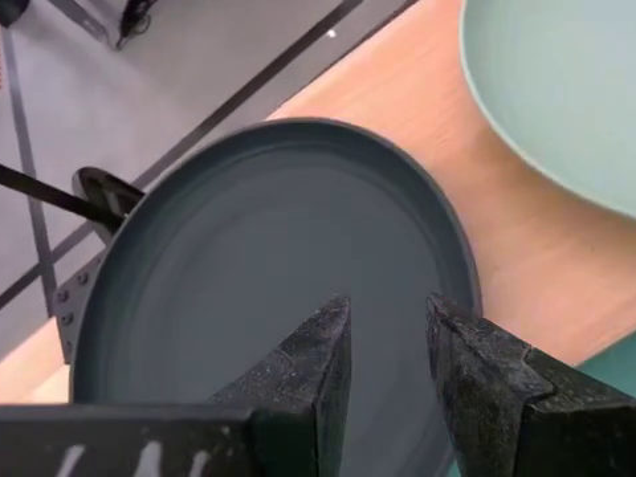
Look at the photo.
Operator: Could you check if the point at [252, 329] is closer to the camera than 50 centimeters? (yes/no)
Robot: Yes.
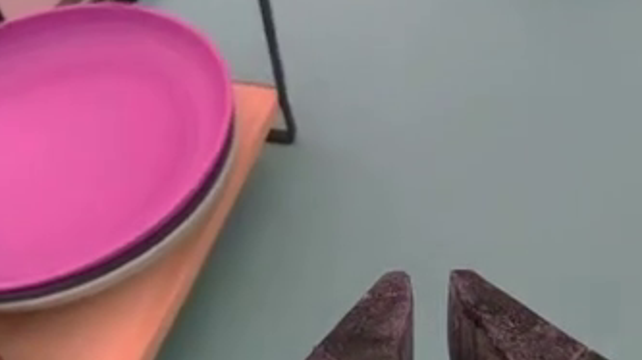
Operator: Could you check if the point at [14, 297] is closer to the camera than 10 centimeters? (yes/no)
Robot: No.
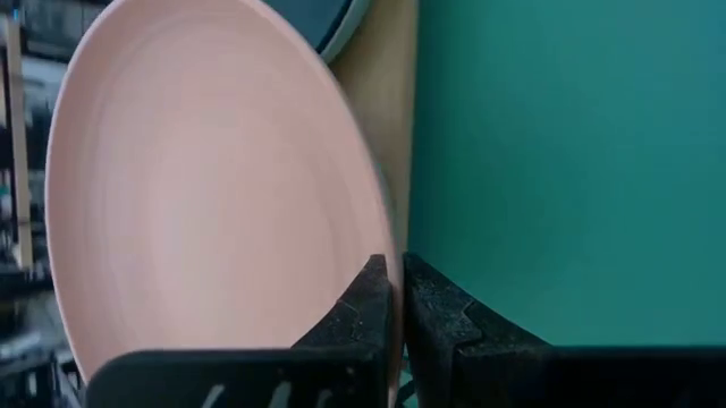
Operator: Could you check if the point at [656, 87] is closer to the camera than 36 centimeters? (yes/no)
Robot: Yes.
